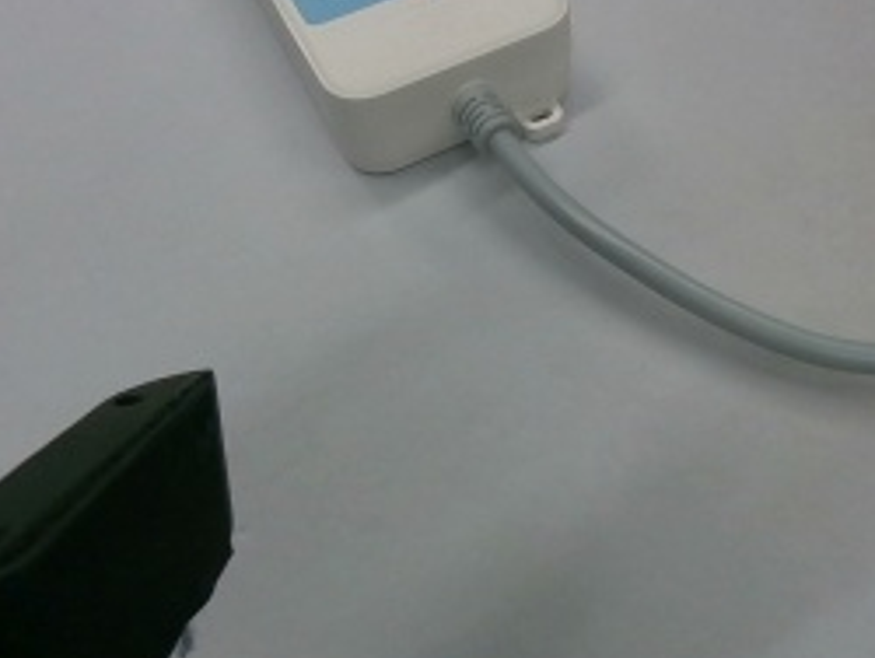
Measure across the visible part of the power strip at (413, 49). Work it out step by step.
Actual span ≈ 7.5 cm
Edges: (288, 49), (568, 49)
Span in the image = 568 - 288 = 280 px
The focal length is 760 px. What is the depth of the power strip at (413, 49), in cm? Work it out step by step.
Distance from the camera = focal length * actual span / span in the image = 760 * 7.5 / 280 = 20.4 cm
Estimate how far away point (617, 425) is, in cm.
17.3
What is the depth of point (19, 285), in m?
0.203
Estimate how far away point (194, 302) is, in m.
0.197
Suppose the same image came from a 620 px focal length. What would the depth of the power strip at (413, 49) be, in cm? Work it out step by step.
Distance from the camera = focal length * actual span / span in the image = 620 * 7.5 / 280 = 16.6 cm
